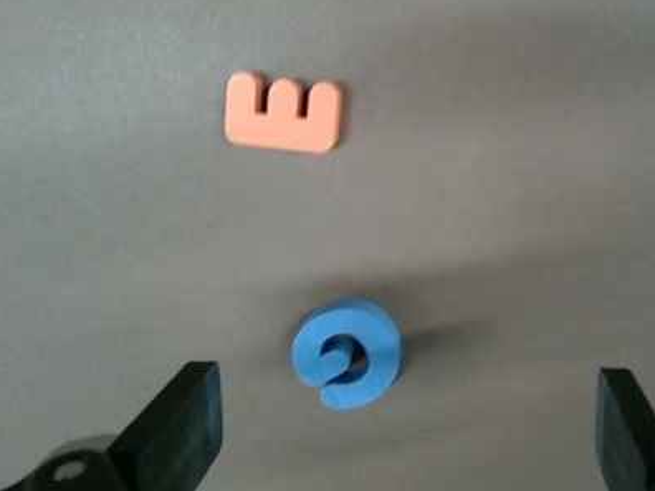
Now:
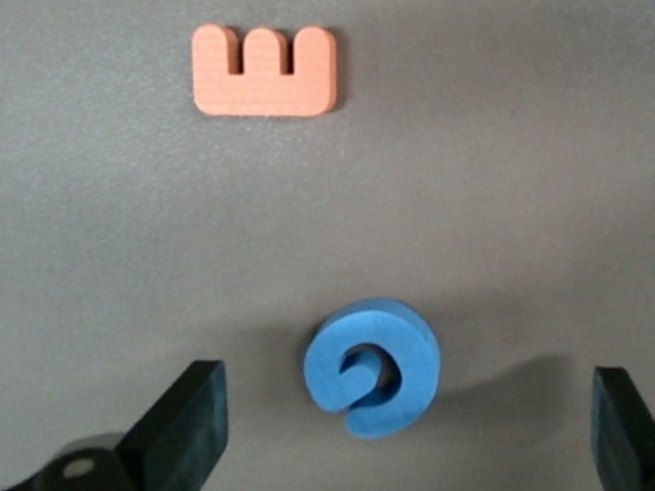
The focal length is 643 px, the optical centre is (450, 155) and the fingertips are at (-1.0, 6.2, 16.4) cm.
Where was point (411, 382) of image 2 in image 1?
[376, 367]
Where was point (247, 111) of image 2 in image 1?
[267, 143]
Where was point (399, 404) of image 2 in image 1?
[365, 383]
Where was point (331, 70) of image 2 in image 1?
[338, 115]
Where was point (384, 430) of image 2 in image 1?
[352, 403]
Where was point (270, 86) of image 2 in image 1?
[287, 126]
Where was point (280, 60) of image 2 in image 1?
[296, 105]
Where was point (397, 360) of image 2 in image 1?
[366, 349]
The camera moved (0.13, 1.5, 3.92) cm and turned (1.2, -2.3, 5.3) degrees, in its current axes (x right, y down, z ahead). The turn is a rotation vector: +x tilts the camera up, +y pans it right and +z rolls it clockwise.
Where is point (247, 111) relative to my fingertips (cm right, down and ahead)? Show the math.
In image 1: (267, 143)
Lens distortion: small
With the camera's turn undone = (267, 143) rotated by (-1.2, 2.3, -5.3) degrees = (295, 172)
Shift in y = 172 − 111 = 61 px
Pixels from centre = 172 − 155 = 17 px
Depth = (focal length × move down − pixels from centre × move ahead) / shift = (643 × 1.5 − 17 × 3.92) / 61 = (964.5 − 66.64) / 61 = 897.86 / 61 = 14.7 cm
Right of the camera = (x − centre x) × depth / focal length = (247 − 450) × 14.7 / 643 = -4.6 cm
Down from the camera = (y − centre y) × depth / focal length = (111 − 155) × 14.7 / 643 = -1.0 cm
From the fingertips = (right, down, depth) − fingertips = (-4.6, -1.0, 14.7) − (-1.0, 6.2, 16.4) = (-3.6, -7.2, -1.7) cm
Between the fingers? no
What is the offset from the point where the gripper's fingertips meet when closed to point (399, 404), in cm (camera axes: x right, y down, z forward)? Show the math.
In image 1: (365, 383)
Lens distortion: small
With the camera's turn undone = (365, 383) rotated by (-1.2, 2.3, -5.3) degrees = (413, 403)
Shift in x = 413 − 399 = 14 px
Pixels from centre = 413 − 450 = -37 px
Depth = (focal length × move right − pixels from centre × move ahead) / shift = (643 × 0.13 − (-37) × 3.92) / 14 = (83.59 − (-145.04)) / 14 = 228.63 / 14 = 16.3 cm
Right of the camera = (x − centre x) × depth / focal length = (399 − 450) × 16.3 / 643 = -1.3 cm
Down from the camera = (y − centre y) × depth / focal length = (404 − 155) × 16.3 / 643 = 6.3 cm
From the fingertips = (right, down, depth) − fingertips = (-1.3, 6.3, 16.3) − (-1.0, 6.2, 16.4) = (-0.3, 0.1, -0.1) cm
Between the fingers? yes
